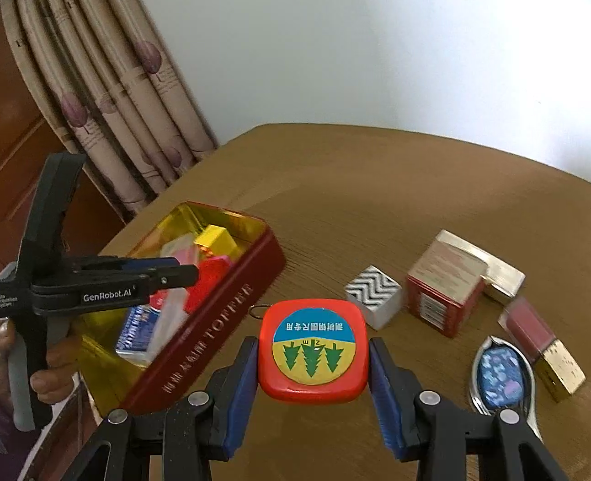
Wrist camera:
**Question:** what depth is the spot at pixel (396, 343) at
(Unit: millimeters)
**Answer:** 181 mm

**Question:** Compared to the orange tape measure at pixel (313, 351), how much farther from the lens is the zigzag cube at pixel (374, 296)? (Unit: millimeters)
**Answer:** 90 mm

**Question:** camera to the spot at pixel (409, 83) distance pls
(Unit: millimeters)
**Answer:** 345 mm

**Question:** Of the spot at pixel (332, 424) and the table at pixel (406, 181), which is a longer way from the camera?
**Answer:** the table at pixel (406, 181)

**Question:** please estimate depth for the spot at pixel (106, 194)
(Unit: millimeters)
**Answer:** 761 mm

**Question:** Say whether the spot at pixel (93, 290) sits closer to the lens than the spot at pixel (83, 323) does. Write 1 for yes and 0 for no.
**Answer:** 1

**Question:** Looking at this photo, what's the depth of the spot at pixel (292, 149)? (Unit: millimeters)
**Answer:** 473 mm

